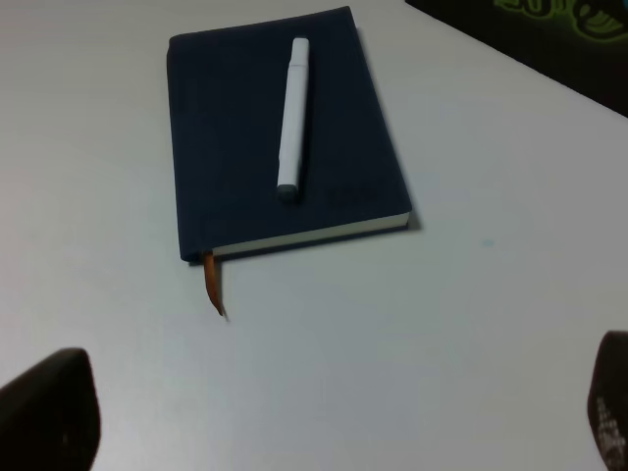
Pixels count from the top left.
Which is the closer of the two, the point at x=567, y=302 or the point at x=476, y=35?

point at x=567, y=302

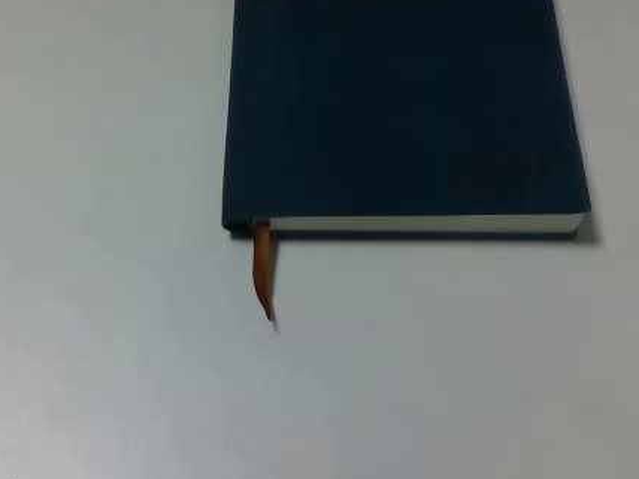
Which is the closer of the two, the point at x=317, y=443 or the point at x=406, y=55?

point at x=317, y=443

